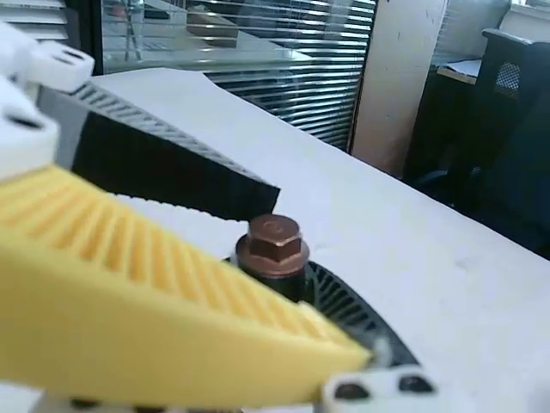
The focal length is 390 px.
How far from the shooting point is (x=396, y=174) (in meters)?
1.47

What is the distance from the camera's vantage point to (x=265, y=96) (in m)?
0.93

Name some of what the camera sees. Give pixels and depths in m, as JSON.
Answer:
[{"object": "copper-headed bolt", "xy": [273, 243], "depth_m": 0.103}]

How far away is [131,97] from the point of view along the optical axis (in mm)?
578

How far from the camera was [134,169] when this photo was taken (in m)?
0.10

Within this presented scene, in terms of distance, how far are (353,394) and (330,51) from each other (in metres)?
1.02

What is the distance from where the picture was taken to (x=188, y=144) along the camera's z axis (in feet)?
0.35

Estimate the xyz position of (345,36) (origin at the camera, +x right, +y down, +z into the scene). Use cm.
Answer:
(15.7, -43.4, 99.3)

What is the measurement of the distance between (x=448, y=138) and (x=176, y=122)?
4.414ft

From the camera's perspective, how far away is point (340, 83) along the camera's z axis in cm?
106.1

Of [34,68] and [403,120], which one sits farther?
[403,120]

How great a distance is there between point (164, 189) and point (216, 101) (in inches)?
22.23

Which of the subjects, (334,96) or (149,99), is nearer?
(149,99)

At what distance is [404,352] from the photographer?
8.8 centimetres

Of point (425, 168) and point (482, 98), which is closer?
point (482, 98)

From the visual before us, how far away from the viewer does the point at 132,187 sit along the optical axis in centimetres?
10.3

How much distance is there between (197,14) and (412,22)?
0.66 m

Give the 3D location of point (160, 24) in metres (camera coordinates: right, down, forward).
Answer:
(-0.229, -0.338, 0.723)
